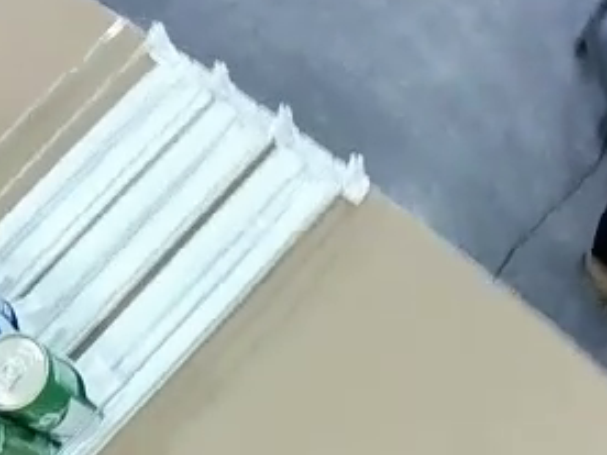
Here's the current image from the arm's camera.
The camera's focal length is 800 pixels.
When you look at this picture and think about how far things are from the camera, which would you say is nearer, the surface at (x=80, y=16) or the surface at (x=555, y=447)?
=> the surface at (x=555, y=447)
does the surface at (x=216, y=111) exceed 50 inches in distance from the camera
(Y/N)
=> N
Between the surface at (x=236, y=23) and the surface at (x=135, y=262), what's closest to the camera?
=> the surface at (x=135, y=262)
From this vantage point, how far off is the surface at (x=421, y=119)? Use inches.
=> ~67.0 inches
How far into the scene is the surface at (x=317, y=7), counting from the camera? Use inches.
=> ~72.1 inches
